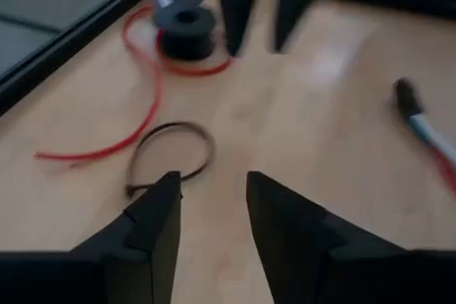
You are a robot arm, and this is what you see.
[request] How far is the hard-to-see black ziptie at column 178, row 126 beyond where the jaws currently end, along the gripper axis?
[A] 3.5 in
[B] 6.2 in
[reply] [B] 6.2 in
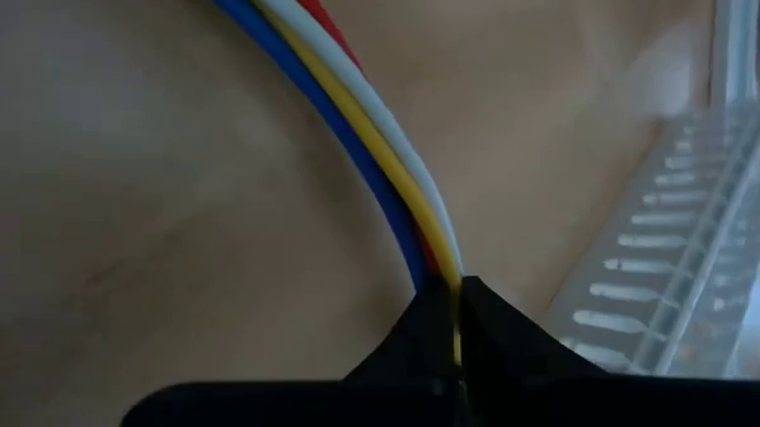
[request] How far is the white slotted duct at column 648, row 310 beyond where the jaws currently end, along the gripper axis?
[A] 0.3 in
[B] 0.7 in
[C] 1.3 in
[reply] [C] 1.3 in
